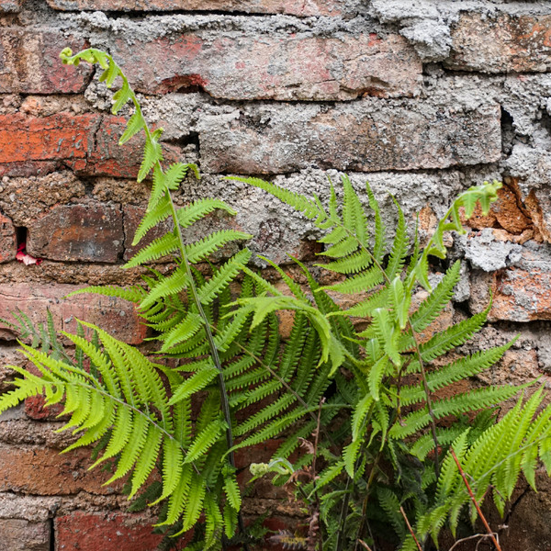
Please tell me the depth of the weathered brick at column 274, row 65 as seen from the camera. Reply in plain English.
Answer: 651 mm, roughly.
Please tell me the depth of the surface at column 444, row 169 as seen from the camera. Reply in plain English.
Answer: 662 mm, roughly.
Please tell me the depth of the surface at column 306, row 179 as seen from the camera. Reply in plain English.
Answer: 657 mm, roughly.
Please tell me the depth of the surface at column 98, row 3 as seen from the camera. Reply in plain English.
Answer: 648 mm, roughly.
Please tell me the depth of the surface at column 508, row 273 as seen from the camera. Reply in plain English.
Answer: 666 mm, roughly.
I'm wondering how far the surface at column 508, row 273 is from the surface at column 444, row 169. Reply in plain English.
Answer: Close to 90 mm.
